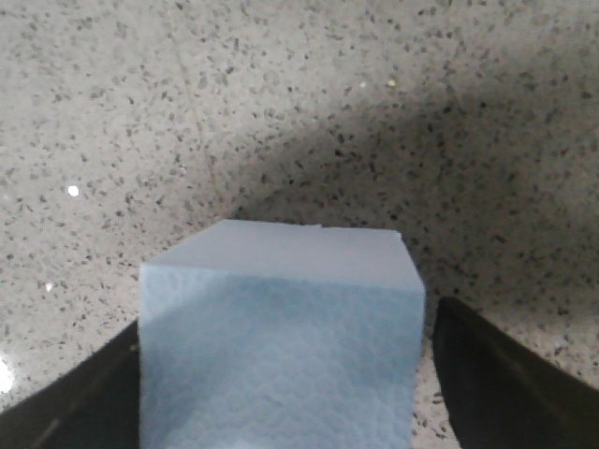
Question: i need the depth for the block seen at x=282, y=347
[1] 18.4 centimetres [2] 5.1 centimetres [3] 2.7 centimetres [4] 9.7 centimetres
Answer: 4

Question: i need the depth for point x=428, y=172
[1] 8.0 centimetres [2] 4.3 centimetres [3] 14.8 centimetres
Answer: 3

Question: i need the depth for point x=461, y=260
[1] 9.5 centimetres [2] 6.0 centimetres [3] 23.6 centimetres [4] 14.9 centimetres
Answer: 4

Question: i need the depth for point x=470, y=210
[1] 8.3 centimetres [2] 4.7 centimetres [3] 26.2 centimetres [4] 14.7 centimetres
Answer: 4

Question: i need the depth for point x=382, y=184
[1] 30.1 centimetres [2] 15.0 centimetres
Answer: 2

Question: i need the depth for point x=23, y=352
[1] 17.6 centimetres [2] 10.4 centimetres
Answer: 1

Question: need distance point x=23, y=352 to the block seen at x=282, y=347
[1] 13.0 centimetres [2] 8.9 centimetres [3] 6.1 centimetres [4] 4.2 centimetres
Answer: 1

